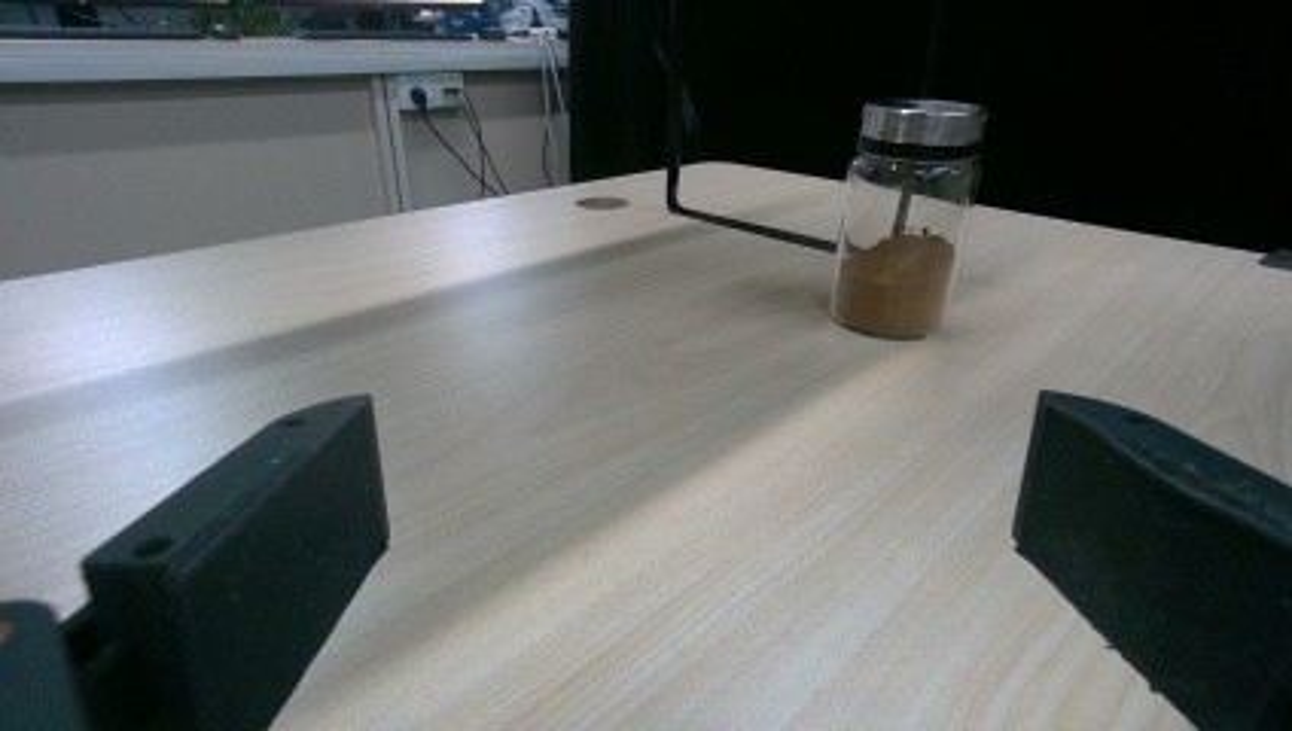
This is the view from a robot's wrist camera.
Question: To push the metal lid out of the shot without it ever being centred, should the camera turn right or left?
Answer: left

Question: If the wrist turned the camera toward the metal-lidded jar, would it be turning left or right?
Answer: right

